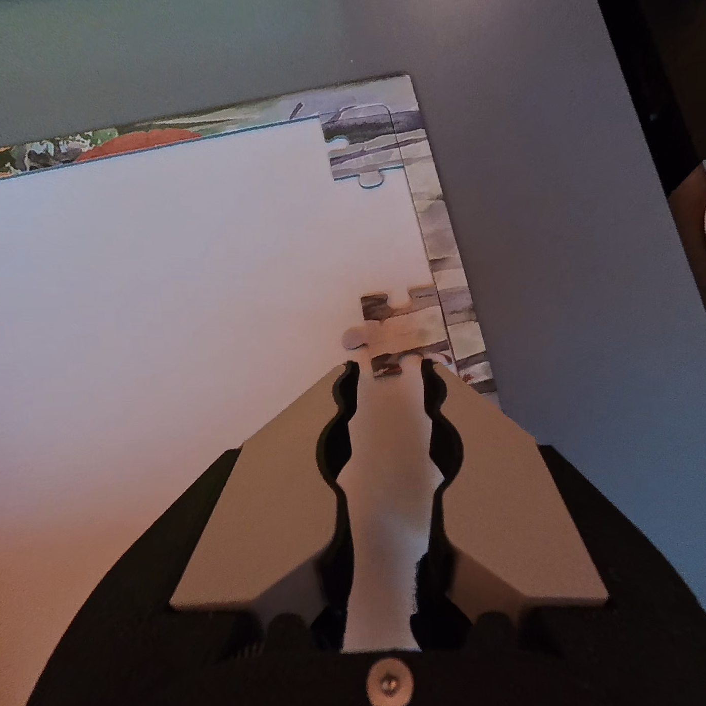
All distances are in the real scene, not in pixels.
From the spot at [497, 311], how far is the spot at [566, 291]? Approximately 1.2 in
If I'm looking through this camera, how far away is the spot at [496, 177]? Approximately 7.2 in
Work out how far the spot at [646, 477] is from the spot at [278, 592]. Approximately 5.6 in
